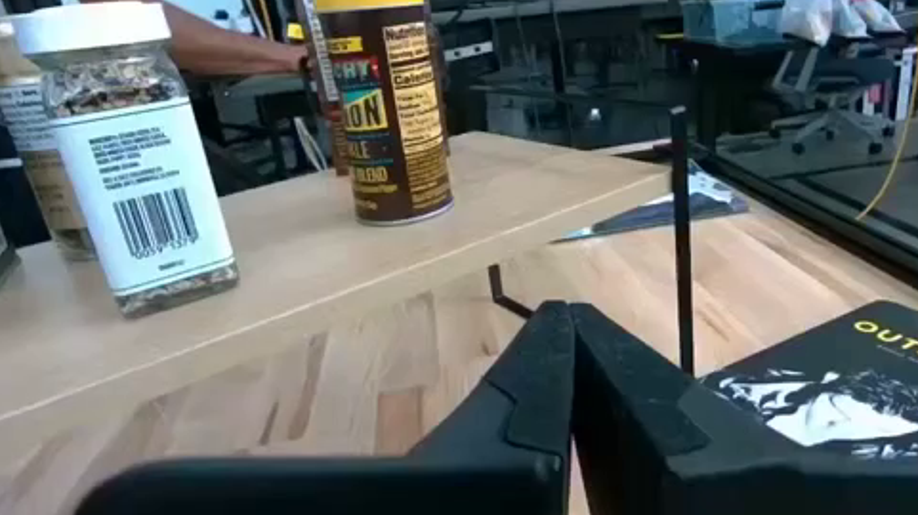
> Is the jar seen at (121,113) lost if only the left half of the frame is kept?
1: no
2: yes
1: no
> Bucketing x into two bins where bin 0 is the left half, which does the jar seen at (121,113) fall in, column 1 or column 0?
1: column 1
2: column 0
2: column 0
